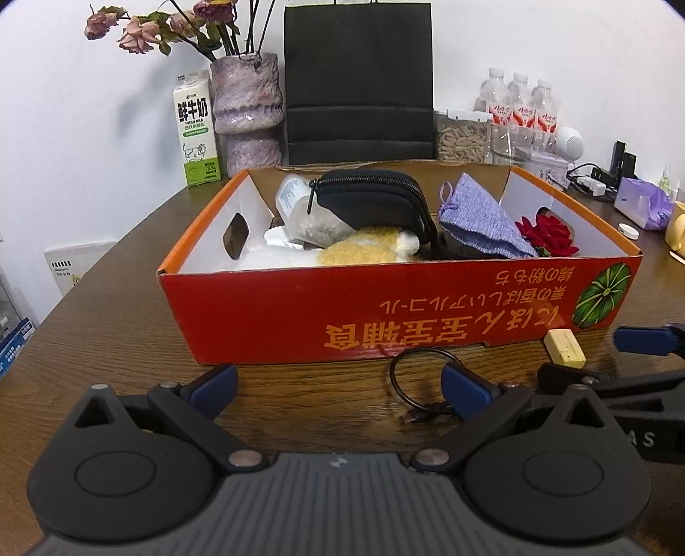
Q1. Which one is closer to the lens, the surface at column 90, row 117 or the surface at column 169, row 447, in this image?
A1. surface at column 169, row 447

Q2. I want to know how far the surface at column 224, row 370 is from the camera. (in centimeters) Digits only.
A2. 12.8

Q3. If I drew a straight line from the surface at column 90, row 117 to the surface at column 519, row 145, how long would it be in centimeters? Digits only.
A3. 104.9

Q4. Tell me the distance from the viewpoint to the surface at column 519, row 145. (in centimeters) Digits only.
A4. 52.2

